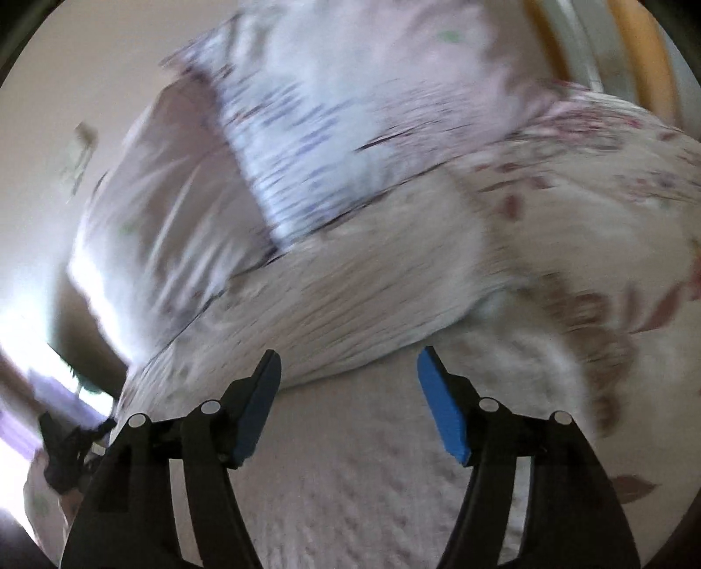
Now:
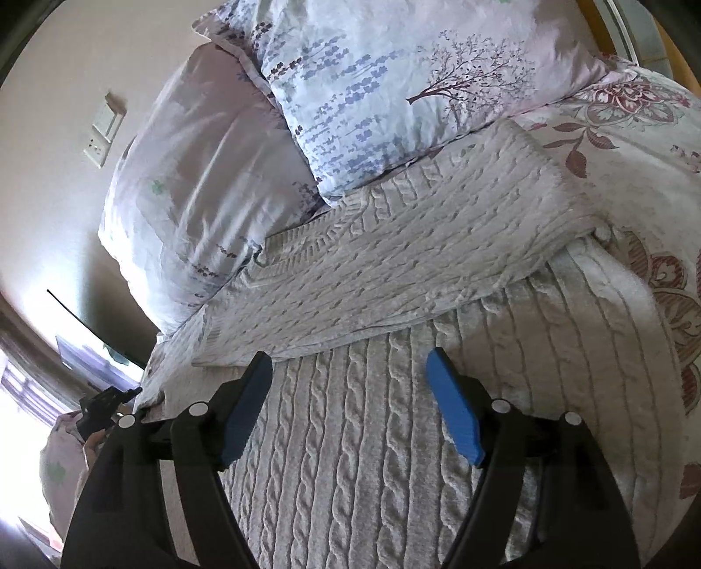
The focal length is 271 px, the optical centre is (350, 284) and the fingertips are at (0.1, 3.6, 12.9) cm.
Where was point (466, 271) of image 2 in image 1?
[400, 320]
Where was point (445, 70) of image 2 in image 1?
[394, 118]
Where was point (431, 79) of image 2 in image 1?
[381, 128]
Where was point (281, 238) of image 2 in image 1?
[242, 280]
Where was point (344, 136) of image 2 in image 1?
[299, 184]
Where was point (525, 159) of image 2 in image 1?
[460, 209]
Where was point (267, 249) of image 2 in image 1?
[230, 291]
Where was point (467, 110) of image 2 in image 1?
[414, 155]
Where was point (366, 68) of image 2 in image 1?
[321, 117]
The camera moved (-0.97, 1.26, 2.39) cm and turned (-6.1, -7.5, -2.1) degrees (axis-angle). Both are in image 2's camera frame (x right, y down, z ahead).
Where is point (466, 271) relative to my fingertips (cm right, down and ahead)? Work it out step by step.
In image 1: (400, 320)
Lens distortion: too large to triangulate
Depth by eye ≈ 14.0 cm
Right of the camera ≈ 6.4 cm
Down from the camera ≈ -0.7 cm
Offset = (right, down, depth) − fingertips = (6.4, -0.7, 14.0) − (0.1, 3.6, 12.9) = (6.3, -4.3, 1.1) cm
Between the fingers? no
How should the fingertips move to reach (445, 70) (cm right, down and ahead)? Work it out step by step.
In image 1: (394, 118)
Lens distortion: too large to triangulate
Depth by eye ≈ 18.4 cm
Right of the camera ≈ 9.0 cm
Down from the camera ≈ -20.2 cm
Offset = (right, down, depth) − fingertips = (9.0, -20.2, 18.4) − (0.1, 3.6, 12.9) = (8.9, -23.8, 5.5) cm
Between the fingers? no
